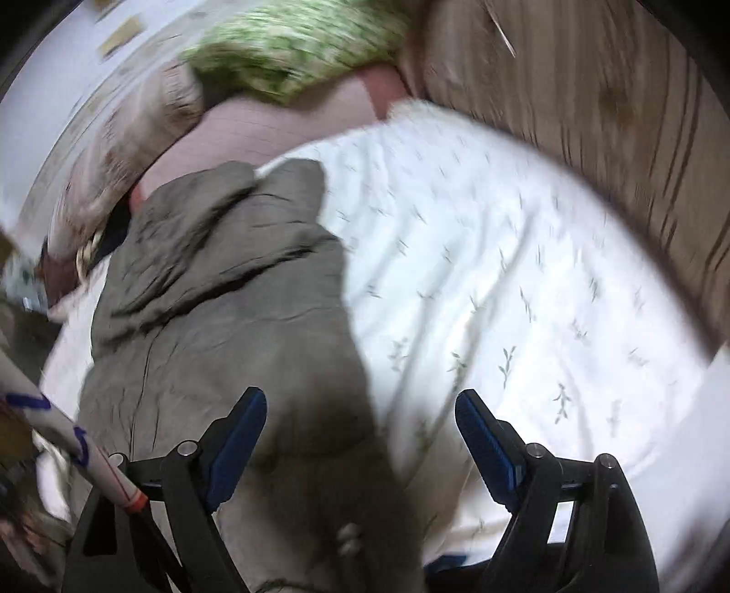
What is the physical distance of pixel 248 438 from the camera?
0.084m

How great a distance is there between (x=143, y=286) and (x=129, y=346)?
10.5 cm

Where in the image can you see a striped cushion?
(615, 151)

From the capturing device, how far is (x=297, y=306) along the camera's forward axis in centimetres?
20.7

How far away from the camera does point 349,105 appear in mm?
516

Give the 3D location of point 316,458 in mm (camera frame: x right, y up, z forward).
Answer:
(-26, -83, 145)

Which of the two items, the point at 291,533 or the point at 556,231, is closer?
the point at 291,533

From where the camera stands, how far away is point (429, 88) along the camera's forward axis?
48.4 cm

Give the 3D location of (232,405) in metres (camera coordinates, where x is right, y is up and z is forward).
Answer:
(-0.094, -0.066, 0.181)

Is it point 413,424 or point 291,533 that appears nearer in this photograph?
point 291,533

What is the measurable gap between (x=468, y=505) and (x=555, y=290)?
0.570 feet

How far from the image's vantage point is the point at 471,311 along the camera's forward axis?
0.197 metres

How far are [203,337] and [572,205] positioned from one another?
0.419m

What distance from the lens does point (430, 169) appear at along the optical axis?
0.349 meters

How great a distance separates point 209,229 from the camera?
11.34 inches

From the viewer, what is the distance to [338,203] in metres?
0.356

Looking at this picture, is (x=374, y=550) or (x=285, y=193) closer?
(x=374, y=550)

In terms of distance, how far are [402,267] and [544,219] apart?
16.2 cm
